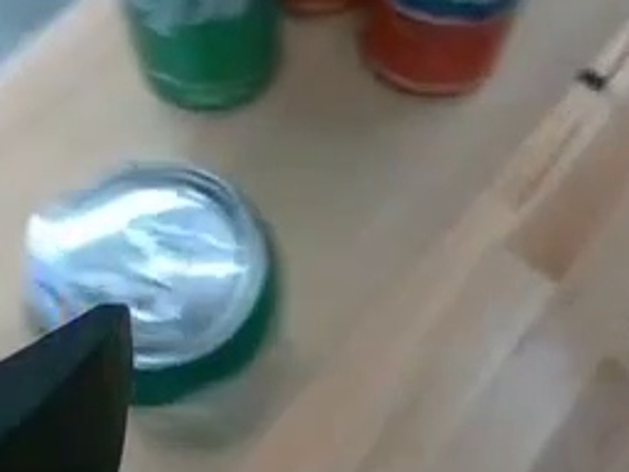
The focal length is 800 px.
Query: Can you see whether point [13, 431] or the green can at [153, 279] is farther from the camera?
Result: the green can at [153, 279]
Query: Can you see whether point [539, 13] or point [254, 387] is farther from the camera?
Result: point [539, 13]
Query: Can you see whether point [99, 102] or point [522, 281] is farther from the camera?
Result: point [522, 281]
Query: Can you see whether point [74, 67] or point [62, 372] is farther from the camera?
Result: point [74, 67]
